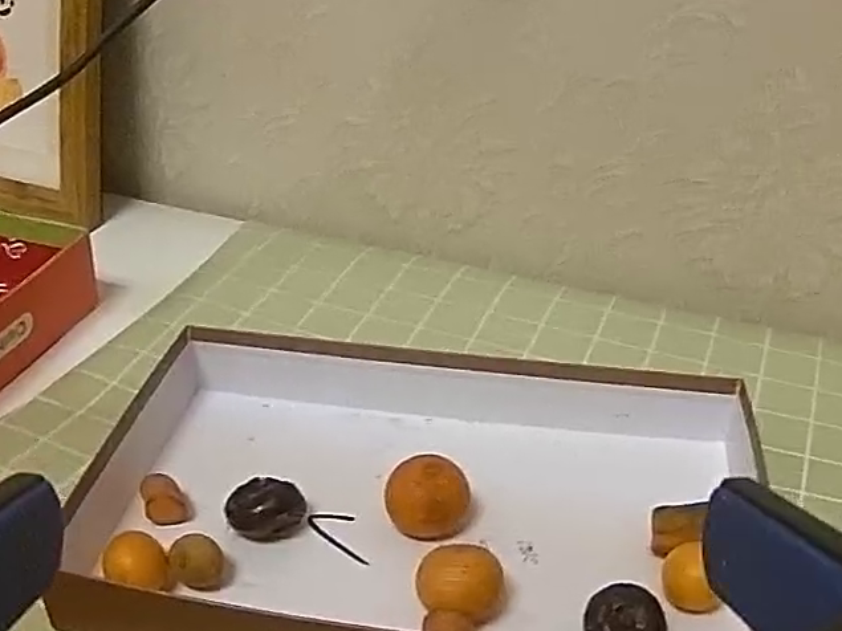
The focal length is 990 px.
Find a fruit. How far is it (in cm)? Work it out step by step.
Position in the image: (428, 491)
Endpoints: (388, 510), (467, 484)
Apparent size = √((467 - 388)² + (510 - 484)²) = 83 px
Real size ≈ 4.1 cm
Distance = focal length × real size / apparent size = 990 × 4.1 / 83 = 48.9 cm
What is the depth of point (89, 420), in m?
0.571
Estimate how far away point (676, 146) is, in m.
0.669
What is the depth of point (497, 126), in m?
0.717
